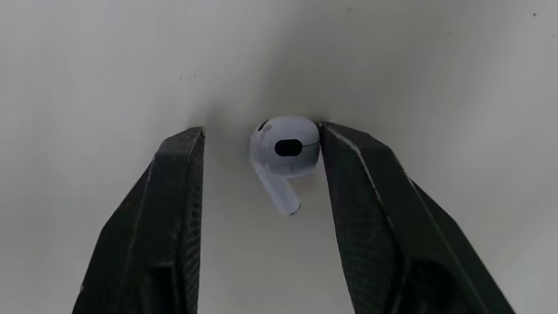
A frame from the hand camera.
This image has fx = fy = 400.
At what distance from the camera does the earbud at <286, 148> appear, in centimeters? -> About 10.5 cm
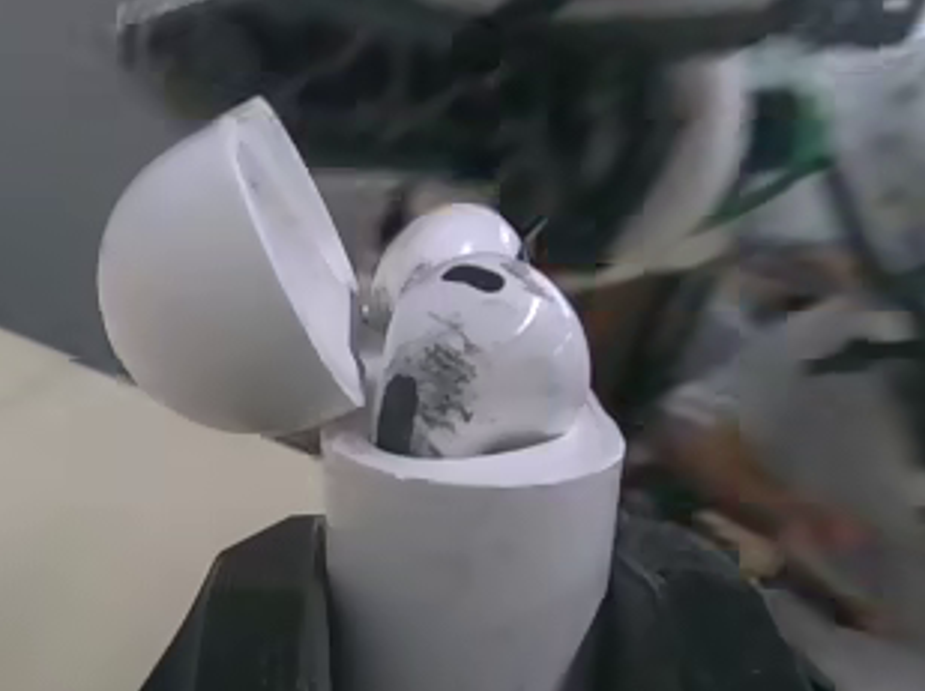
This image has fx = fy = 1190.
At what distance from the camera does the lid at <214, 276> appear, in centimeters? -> About 7.5 cm
